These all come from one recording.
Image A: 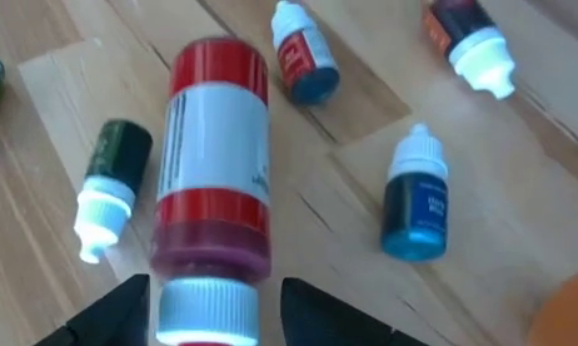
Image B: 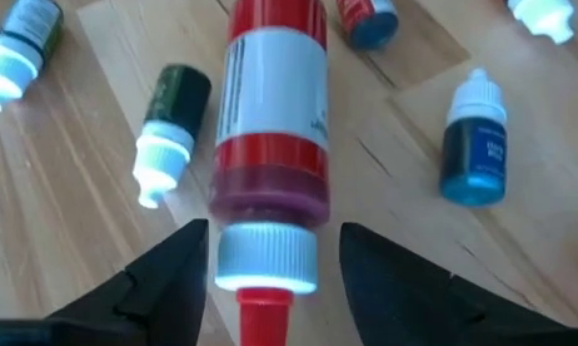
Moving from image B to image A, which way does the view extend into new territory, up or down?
up
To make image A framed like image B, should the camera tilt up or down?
down
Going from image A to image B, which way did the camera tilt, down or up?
down
